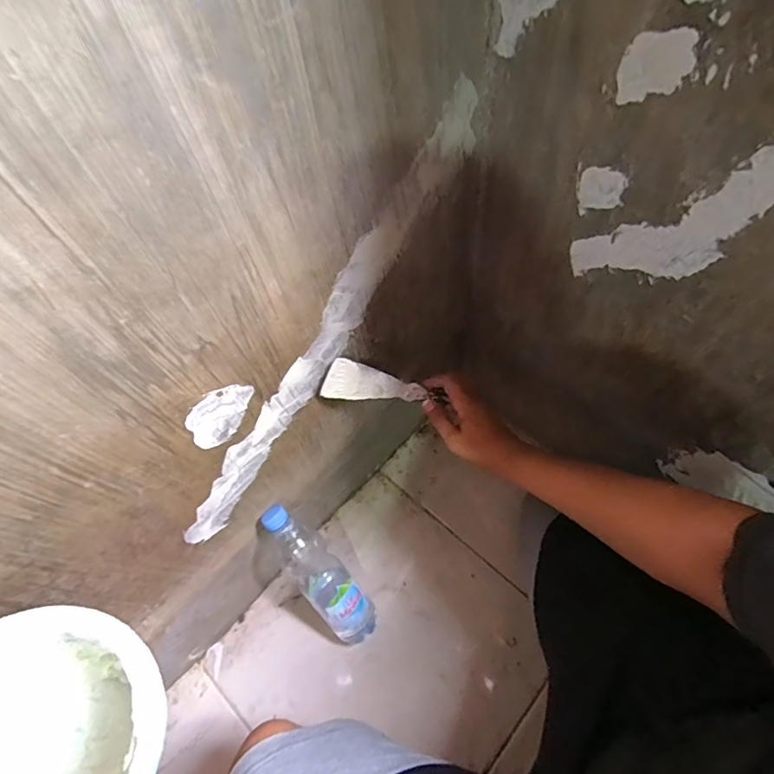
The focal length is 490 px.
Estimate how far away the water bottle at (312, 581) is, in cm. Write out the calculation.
Edge pixels: (268, 508), (367, 636)
True size parallel to the image plane: about 22.8 cm
Apparent size = sqrt((367 - 268)^2 + (636 - 508)^2) = 162 px
Distance = focal length * true size / apparent size = 490 * 22.8 / 162 = 69.0 cm
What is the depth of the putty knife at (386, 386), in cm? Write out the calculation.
Edge pixels: (321, 384), (446, 396)
True size parallel to the image plane: about 15.1 cm
Apparent size = sqrt((446 - 321)^2 + (396 - 384)^2) = 126 px
Distance = focal length * true size / apparent size = 490 * 15.1 / 126 = 58.7 cm
